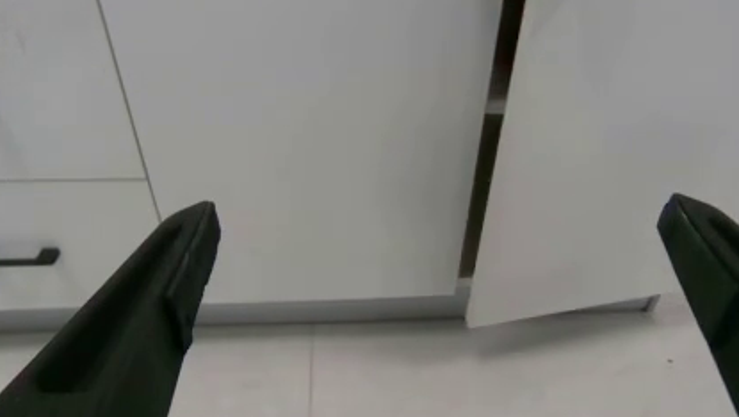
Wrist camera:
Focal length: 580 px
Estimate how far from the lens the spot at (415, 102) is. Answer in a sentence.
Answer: The depth of the spot at (415, 102) is 636mm.
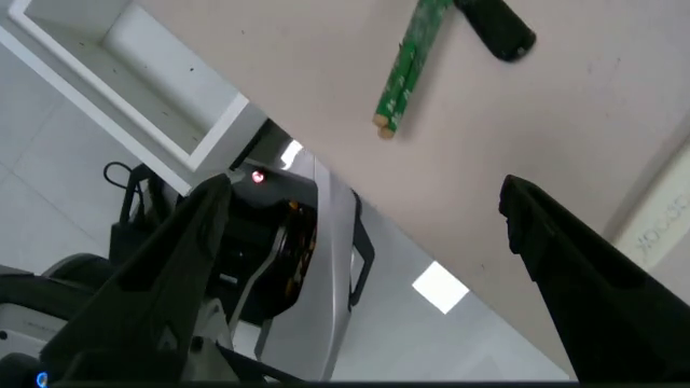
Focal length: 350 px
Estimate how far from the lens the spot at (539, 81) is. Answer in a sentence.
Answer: The depth of the spot at (539, 81) is 194mm.
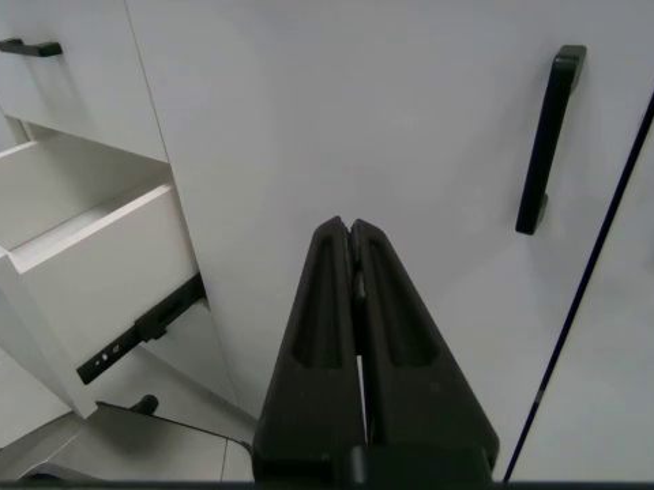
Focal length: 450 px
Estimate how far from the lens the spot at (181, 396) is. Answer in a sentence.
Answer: The depth of the spot at (181, 396) is 836mm.
